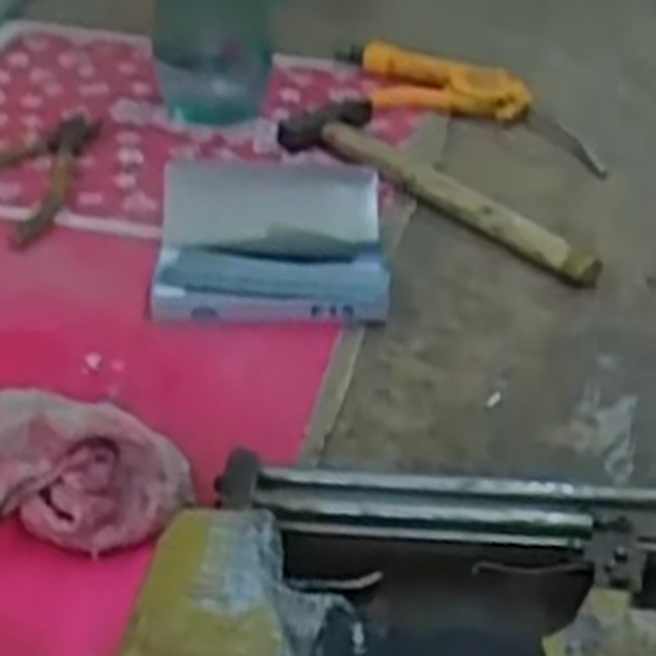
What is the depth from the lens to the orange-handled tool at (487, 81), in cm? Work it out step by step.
Edges: (339, 49), (608, 171)
Physical span parallel to the image plane: about 21.0 cm
Apparent span = sqrt((608 - 339)^2 + (171 - 49)^2) = 295 px
Focal length: about 1320 px
Depth = focal length * physical span / apparent span = 1320 * 21.0 / 295 = 94.0 cm
